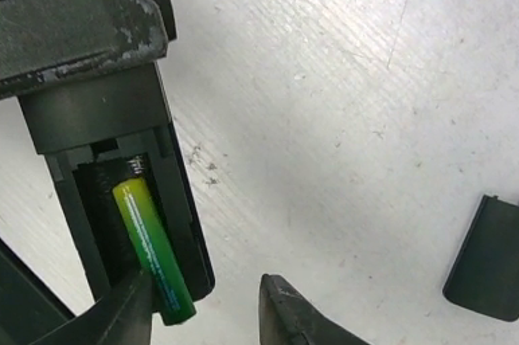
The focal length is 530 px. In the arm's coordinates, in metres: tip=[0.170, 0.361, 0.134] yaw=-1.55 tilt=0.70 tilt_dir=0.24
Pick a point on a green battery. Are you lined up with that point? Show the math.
Green battery: pixel (145, 231)
Where the gripper would land if lowered vertically: (209, 273)
Gap right in the picture ≈ -0.017 m
Gap up in the picture ≈ 0.014 m
Picture right, in the arm's axes = (cos(yaw), sin(yaw)) = (cos(-1.55), sin(-1.55)) = (0.021, -1.000)
Picture up, in the arm's axes = (-sin(yaw), cos(yaw)) = (1.000, 0.021)
Move = gap right · picture right + gap up · picture up = -0.017 · (0.021, -1.000) + 0.014 · (1.000, 0.021) = (0.014, 0.017) m
New position = tip + move = (0.170, 0.361) + (0.014, 0.017) = (0.184, 0.378) m
Length of the move = √(0.014² + 0.017²) = 0.022 m
Lined up (within 0.02 m)? 0.022 ≥ 0.02, so no
